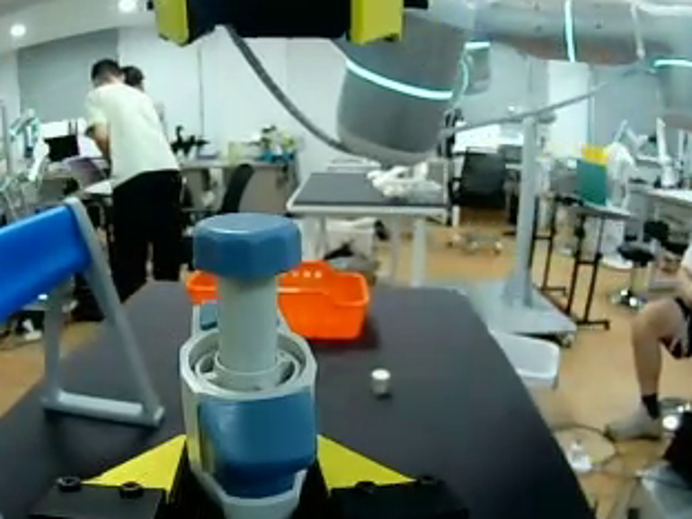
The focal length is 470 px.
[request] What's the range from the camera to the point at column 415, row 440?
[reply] 52 centimetres
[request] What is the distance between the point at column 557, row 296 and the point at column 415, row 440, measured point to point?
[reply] 302 centimetres
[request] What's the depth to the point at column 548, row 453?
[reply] 48 centimetres
